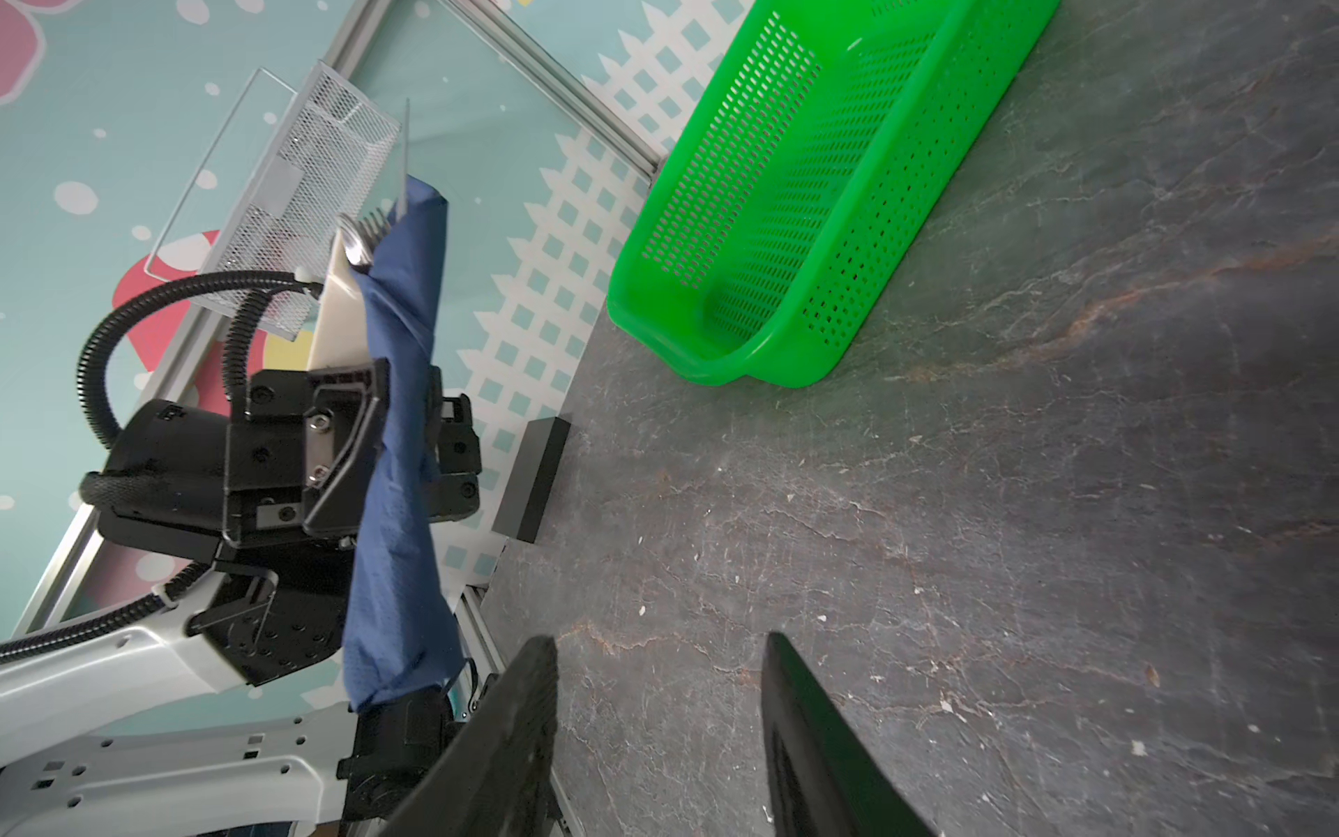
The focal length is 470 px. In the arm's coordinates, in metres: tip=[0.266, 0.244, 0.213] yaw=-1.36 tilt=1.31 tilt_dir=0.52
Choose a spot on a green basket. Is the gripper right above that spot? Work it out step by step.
Green basket: at (797, 217)
Spot straight below the gripper: (1012, 742)
Gap right in the picture ≈ -0.003 m
Gap up in the picture ≈ 0.371 m
Picture right, in the arm's axes = (cos(yaw), sin(yaw)) = (cos(-1.36), sin(-1.36)) = (0.209, -0.978)
Picture up, in the arm's axes = (-sin(yaw), cos(yaw)) = (0.978, 0.209)
Move = gap right * picture right + gap up * picture up = -0.003 * (0.209, -0.978) + 0.371 * (0.978, 0.209) = (0.362, 0.080) m
Goal = tip + move = (0.266, 0.244) + (0.362, 0.080) = (0.628, 0.324) m
Length of the move = sqrt(0.362^2 + 0.080^2) = 0.371 m
Lined up (within 0.02 m)? 0.371 >= 0.02, so no
